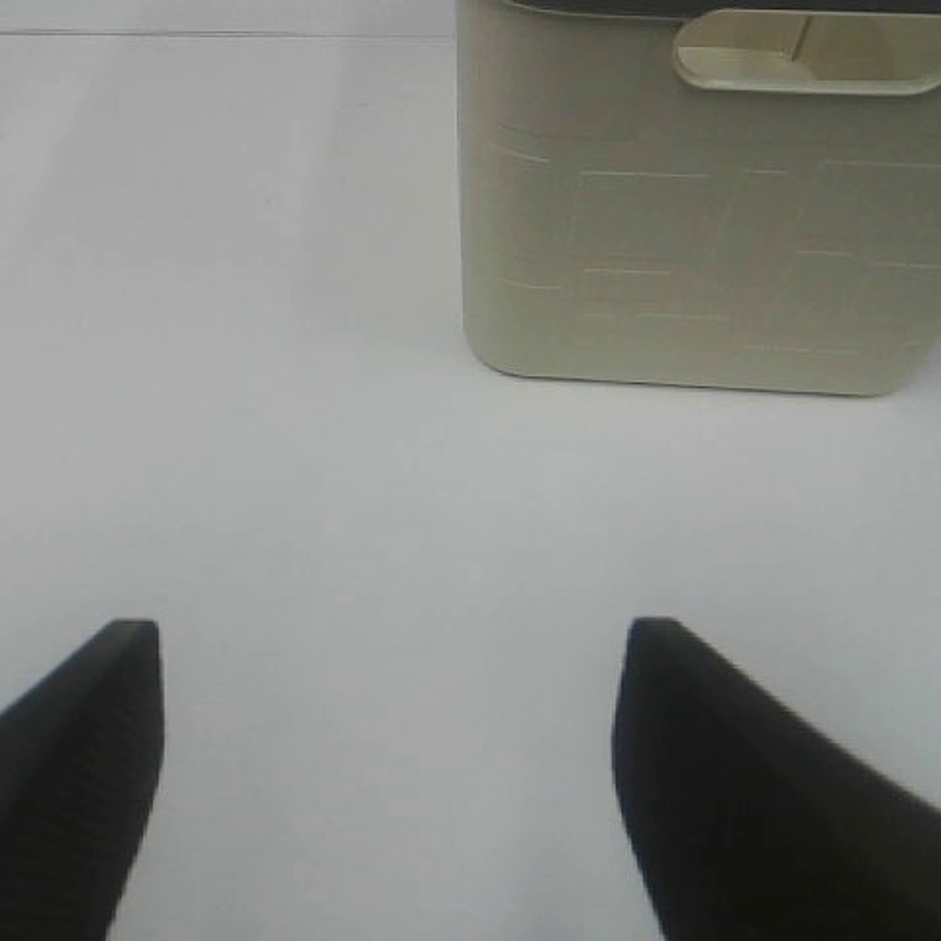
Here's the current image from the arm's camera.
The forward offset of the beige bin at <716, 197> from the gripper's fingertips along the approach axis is 27.6 cm.
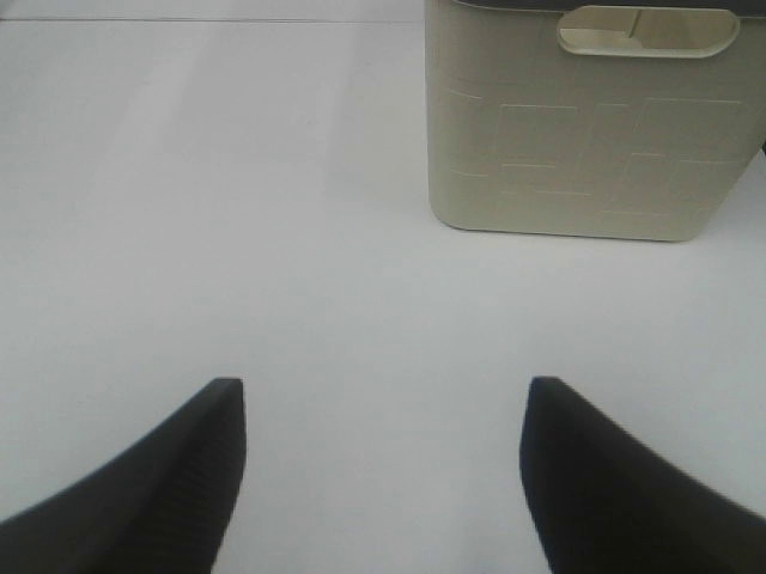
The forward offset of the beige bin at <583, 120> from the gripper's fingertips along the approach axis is 27.6 cm.
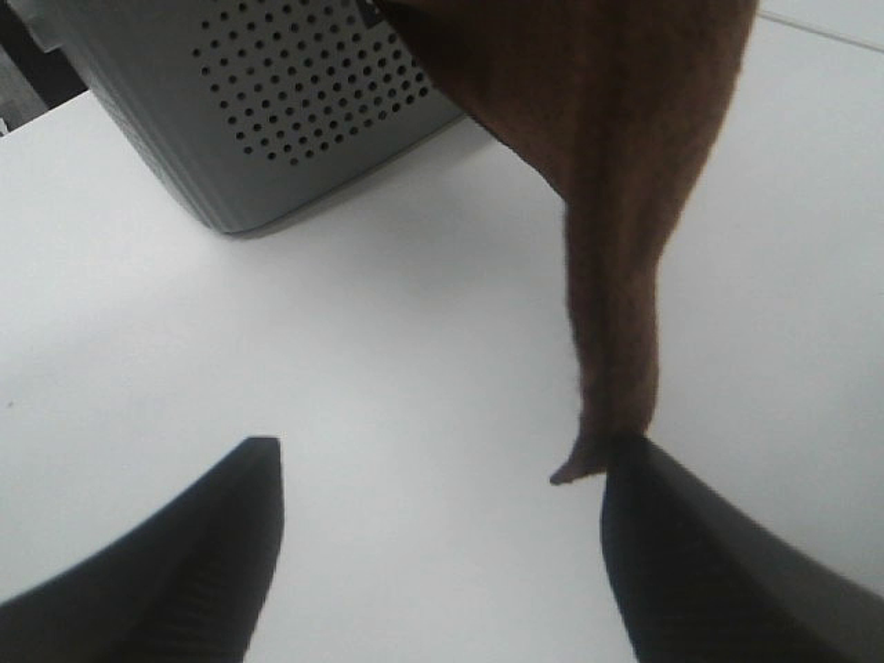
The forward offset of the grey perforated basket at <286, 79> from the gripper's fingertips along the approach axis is 21.6 cm.
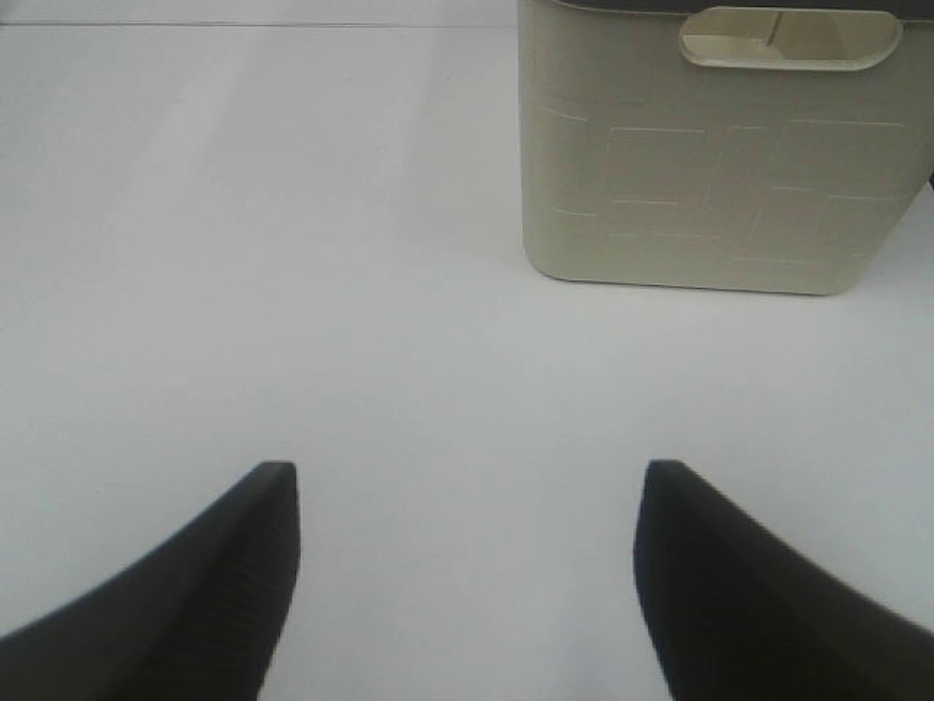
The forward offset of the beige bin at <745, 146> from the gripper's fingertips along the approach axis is 27.3 cm.
